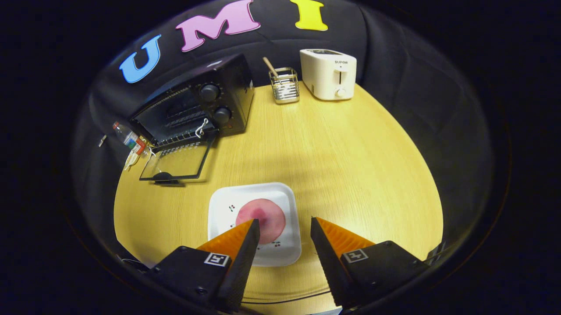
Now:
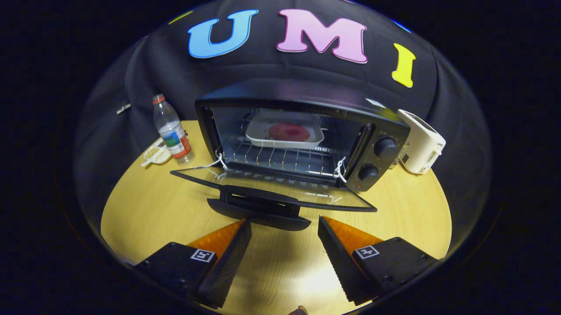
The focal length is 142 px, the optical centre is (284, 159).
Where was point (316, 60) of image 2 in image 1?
[215, 44]
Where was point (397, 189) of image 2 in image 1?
[285, 128]
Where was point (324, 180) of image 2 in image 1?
[201, 137]
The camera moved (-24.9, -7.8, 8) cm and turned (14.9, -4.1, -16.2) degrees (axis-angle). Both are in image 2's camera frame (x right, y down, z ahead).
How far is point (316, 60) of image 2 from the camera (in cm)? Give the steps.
Same point in image 1: (215, 44)
Lens distortion: too large to triangulate
Depth ~ 42.4 cm
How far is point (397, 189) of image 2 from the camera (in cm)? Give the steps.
Same point in image 1: (285, 128)
Lens distortion: too large to triangulate
Depth ~ 26.5 cm
